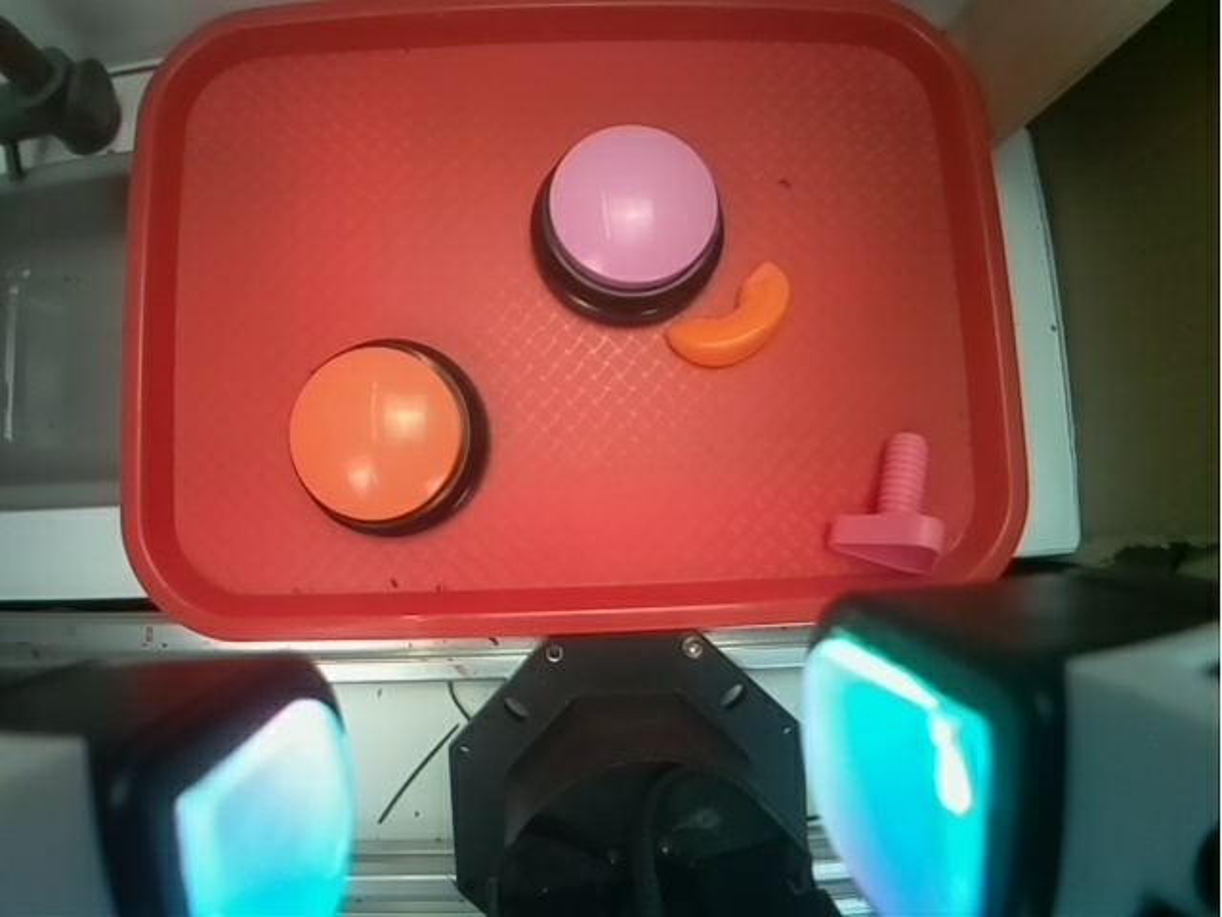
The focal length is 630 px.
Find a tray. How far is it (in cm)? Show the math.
Position in the image: (230, 172)
Endpoints: (125, 319), (1011, 319)
Size in pixels = 1011 - 125 = 886 px
True size ≈ 40.4 cm
Distance from the camera = focal length · true size / size in pixels = 630 · 40.4 / 886 = 28.7 cm
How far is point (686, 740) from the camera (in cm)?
21.9
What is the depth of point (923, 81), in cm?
29.5
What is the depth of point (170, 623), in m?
0.283
